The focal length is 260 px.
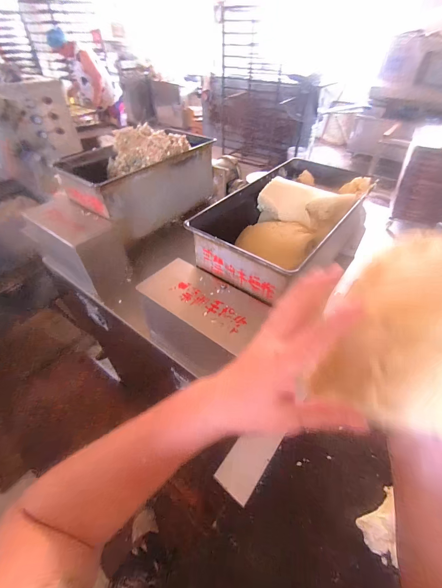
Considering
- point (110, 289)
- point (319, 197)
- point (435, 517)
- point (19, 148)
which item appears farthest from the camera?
point (19, 148)

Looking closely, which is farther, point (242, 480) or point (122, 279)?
point (122, 279)

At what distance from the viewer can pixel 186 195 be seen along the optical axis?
936mm

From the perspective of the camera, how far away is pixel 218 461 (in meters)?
0.621

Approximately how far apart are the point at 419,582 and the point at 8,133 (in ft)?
7.385

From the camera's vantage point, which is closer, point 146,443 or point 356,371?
point 356,371

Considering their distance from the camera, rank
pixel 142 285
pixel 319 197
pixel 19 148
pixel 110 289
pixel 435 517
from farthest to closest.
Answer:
pixel 19 148 > pixel 110 289 > pixel 319 197 > pixel 142 285 > pixel 435 517

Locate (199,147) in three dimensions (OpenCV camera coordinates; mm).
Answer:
(-72, -483, 856)

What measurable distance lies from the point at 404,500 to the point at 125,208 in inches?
31.87

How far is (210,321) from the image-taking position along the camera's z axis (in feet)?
1.494

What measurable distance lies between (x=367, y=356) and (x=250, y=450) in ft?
1.750

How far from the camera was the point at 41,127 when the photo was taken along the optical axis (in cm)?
162.5

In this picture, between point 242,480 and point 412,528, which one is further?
point 242,480

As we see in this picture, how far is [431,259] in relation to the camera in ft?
0.795

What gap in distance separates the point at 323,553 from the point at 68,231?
0.994 meters

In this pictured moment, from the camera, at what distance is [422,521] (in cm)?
25.2

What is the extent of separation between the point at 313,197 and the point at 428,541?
0.577 meters

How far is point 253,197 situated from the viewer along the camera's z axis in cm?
63.8

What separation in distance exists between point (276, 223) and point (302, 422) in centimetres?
47.6

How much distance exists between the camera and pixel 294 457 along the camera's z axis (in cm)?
64.3

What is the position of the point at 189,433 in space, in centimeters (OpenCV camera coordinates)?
(-2.8, 12.3, 23.0)

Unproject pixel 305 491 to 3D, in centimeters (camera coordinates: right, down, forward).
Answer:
(20.0, 46.6, 61.4)

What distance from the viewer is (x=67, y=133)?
1790 millimetres
